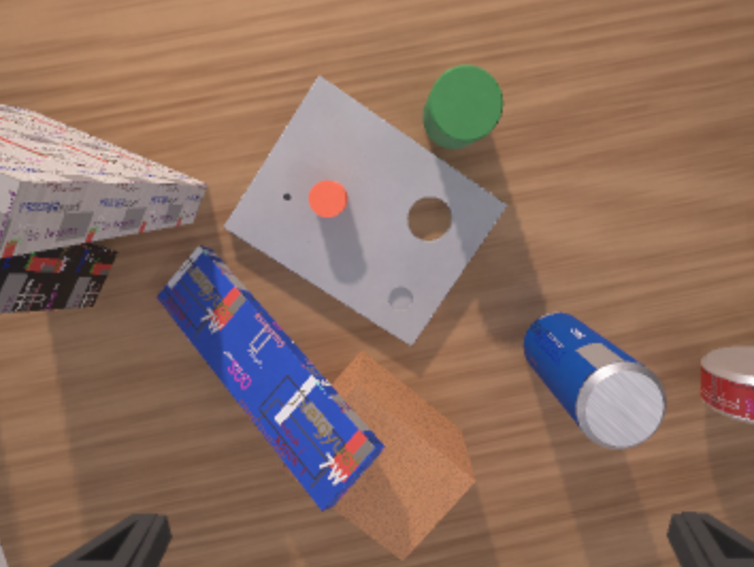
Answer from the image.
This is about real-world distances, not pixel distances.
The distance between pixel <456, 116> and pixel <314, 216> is 13.1 centimeters.
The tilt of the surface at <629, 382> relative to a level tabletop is 2 deg.
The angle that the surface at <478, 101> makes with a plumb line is 90 deg.
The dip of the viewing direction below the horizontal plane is 80 deg.
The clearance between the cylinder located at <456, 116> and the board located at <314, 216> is 0.9 centimeters.
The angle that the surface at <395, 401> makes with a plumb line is 1 deg.
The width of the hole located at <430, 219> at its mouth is 3.4 centimeters.
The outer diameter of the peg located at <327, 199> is 2.6 centimeters.
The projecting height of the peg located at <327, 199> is 2.3 centimeters.
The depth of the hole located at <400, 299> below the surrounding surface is 0.4 centimeters.
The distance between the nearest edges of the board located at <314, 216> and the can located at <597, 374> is 7.1 centimeters.
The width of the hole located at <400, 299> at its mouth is 1.9 centimeters.
